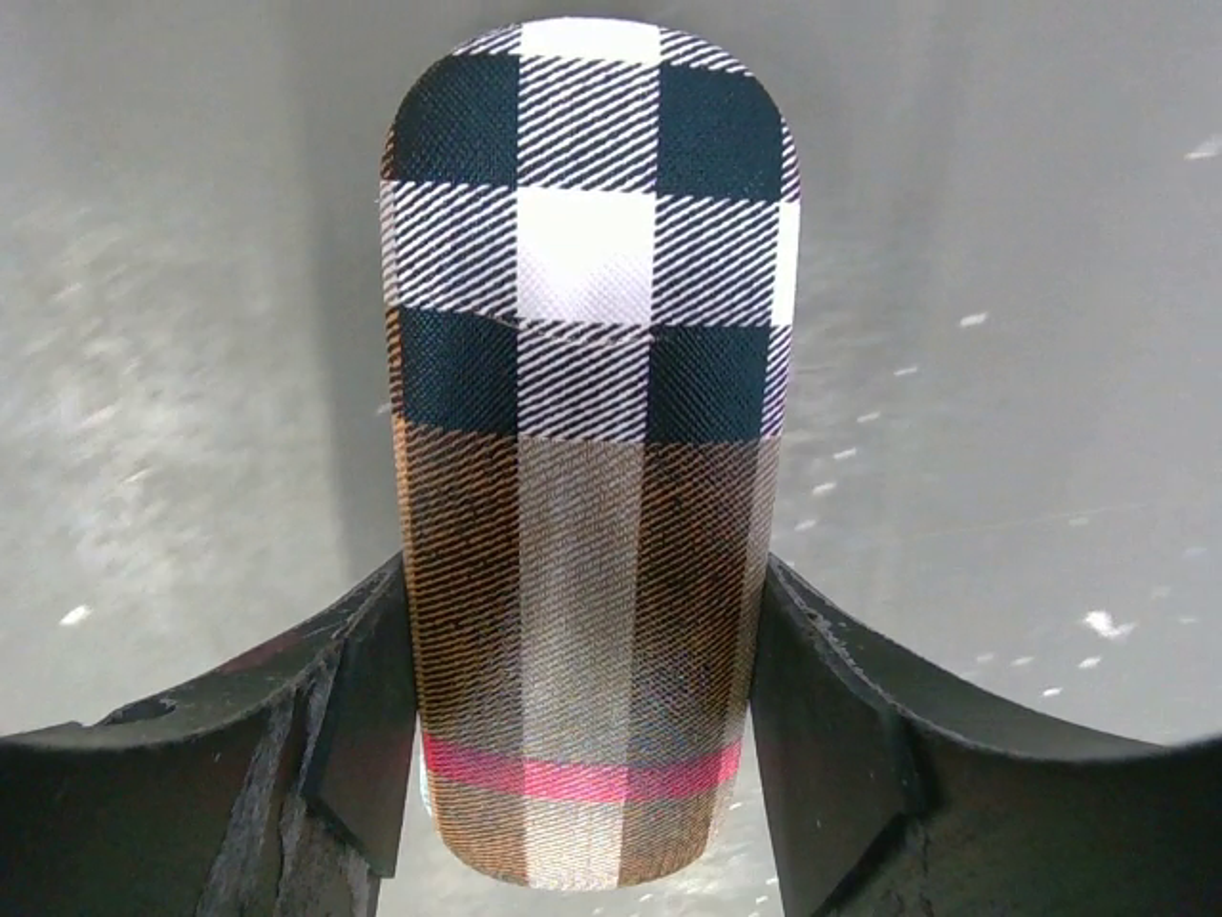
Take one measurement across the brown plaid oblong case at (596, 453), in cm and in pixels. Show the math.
Actual size ≈ 5.7 cm
Endpoints: (398, 453), (776, 453)
Size in the image = 776 - 398 = 378 px
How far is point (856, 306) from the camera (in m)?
0.145
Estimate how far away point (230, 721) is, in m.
0.067
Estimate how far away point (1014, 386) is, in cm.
15.4
